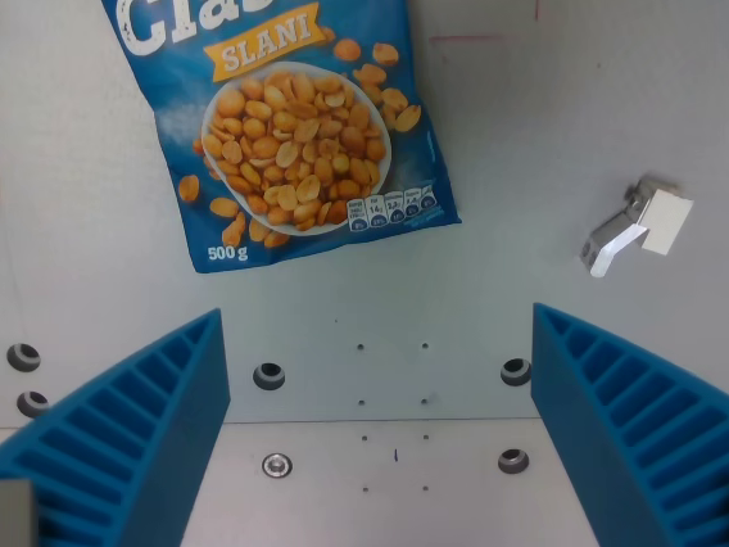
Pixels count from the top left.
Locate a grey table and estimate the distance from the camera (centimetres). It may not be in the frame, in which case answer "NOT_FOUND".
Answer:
(573, 108), 38.8 cm
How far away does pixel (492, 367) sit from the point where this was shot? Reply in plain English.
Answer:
About 45.2 cm from the camera.
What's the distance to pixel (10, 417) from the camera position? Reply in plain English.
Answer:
It's 46.9 cm away.
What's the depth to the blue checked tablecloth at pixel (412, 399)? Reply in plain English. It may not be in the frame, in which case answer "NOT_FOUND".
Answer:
NOT_FOUND
